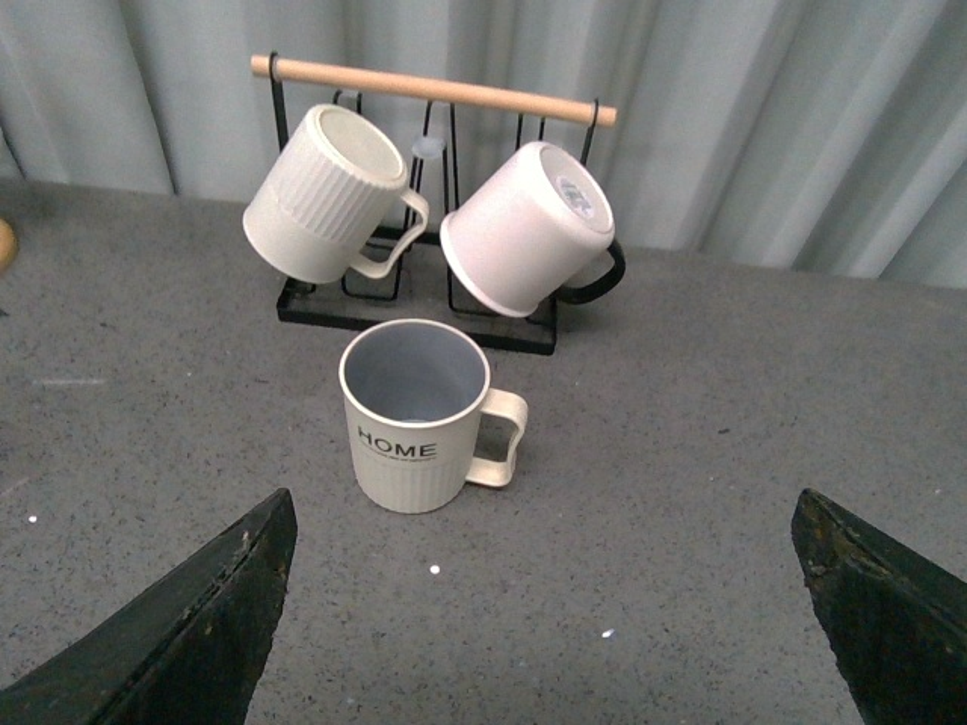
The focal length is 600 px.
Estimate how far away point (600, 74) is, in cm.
51.6
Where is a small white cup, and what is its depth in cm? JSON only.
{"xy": [535, 225], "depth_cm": 37.7}
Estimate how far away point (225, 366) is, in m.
0.445
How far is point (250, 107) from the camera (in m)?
0.532
